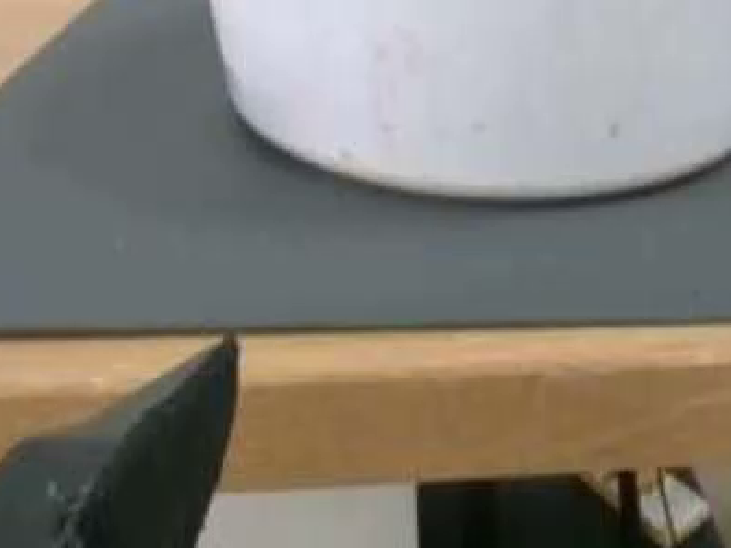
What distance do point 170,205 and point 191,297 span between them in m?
0.048

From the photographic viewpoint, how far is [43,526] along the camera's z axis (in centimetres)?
9.2

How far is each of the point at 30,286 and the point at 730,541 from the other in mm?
1316

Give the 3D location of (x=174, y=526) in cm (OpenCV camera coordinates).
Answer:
(-2.3, 2.3, 11.3)

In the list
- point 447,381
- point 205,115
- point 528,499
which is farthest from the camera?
point 528,499

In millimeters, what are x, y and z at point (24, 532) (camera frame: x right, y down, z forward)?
(-33, 19, 92)

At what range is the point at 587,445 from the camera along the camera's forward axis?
22.5cm

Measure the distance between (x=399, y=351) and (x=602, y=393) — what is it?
2.04 inches

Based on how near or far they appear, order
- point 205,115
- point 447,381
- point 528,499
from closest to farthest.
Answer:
point 447,381 < point 205,115 < point 528,499

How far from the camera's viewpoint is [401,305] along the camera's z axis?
23.5 cm

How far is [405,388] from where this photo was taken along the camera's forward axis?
0.725 ft

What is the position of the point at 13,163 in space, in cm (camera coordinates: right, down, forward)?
(-10.9, -2.5, 30.9)

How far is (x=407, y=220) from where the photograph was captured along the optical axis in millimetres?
270

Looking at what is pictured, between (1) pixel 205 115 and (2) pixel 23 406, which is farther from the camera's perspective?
(1) pixel 205 115

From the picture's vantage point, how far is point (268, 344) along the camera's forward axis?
0.227 meters

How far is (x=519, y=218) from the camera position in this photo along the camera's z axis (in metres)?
0.267

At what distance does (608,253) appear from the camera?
0.250m

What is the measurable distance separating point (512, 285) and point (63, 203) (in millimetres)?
137

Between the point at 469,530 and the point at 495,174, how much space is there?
1.089 meters

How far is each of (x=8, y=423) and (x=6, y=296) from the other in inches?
1.21

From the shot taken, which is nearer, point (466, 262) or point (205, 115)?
point (466, 262)

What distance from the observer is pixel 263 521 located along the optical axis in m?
1.073

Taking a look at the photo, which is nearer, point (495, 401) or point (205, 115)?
point (495, 401)
